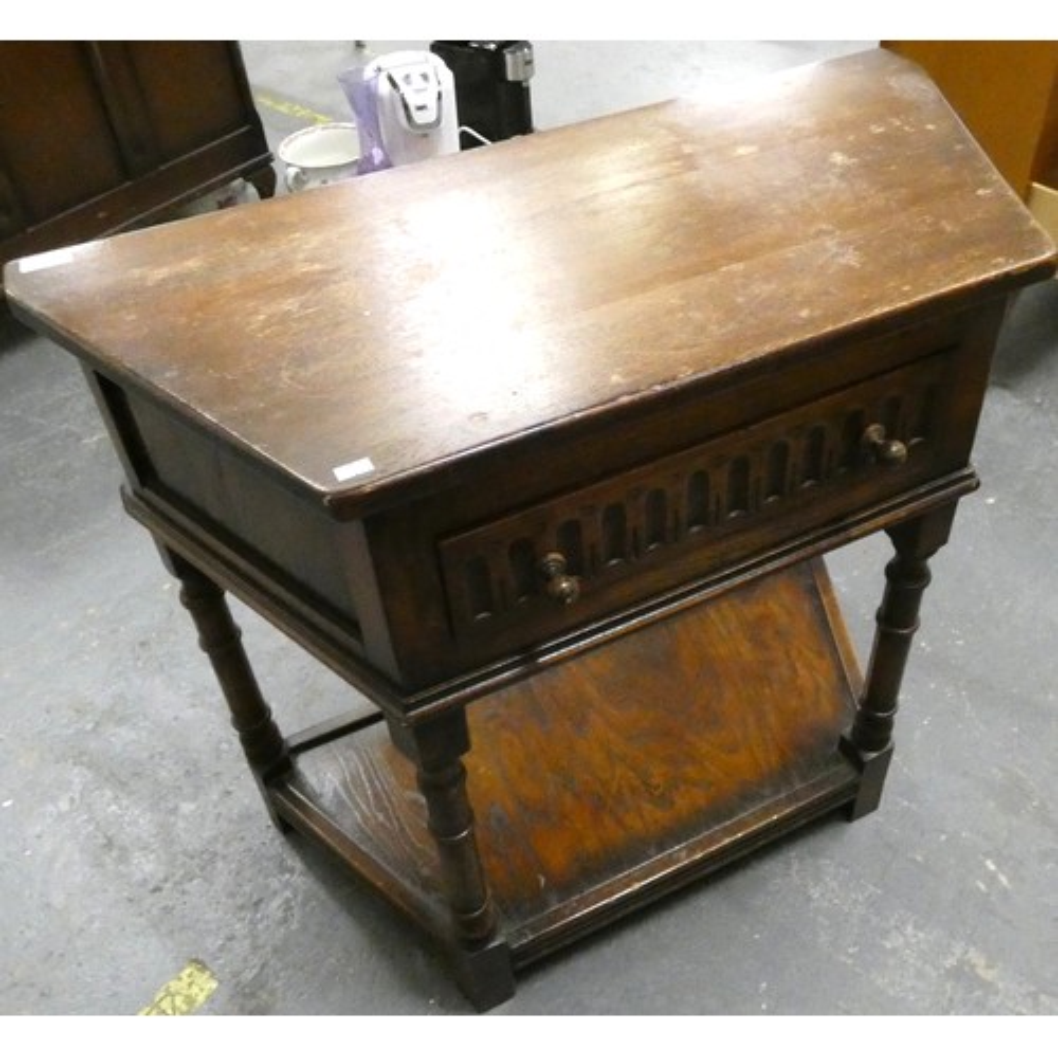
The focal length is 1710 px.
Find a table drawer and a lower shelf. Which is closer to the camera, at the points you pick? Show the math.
Table drawer: at (703, 506), depth ≈ 149.3 cm
Lower shelf: at (612, 764), depth ≈ 195.2 cm
Comparison: 149.3 < 195.2
Closer: table drawer
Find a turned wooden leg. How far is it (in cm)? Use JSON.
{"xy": [891, 652], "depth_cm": 177.9}
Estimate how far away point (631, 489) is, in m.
1.443
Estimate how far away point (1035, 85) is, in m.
2.401
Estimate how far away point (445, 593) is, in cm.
141.7
